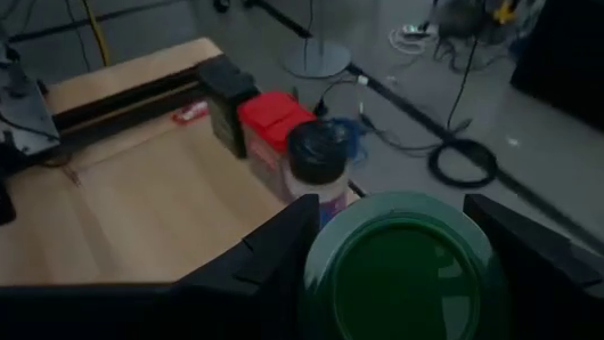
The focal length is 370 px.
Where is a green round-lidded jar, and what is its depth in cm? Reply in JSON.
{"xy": [401, 274], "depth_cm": 7.7}
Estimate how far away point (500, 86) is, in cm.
207.9
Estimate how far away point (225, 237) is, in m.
0.328
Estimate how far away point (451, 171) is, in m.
1.620
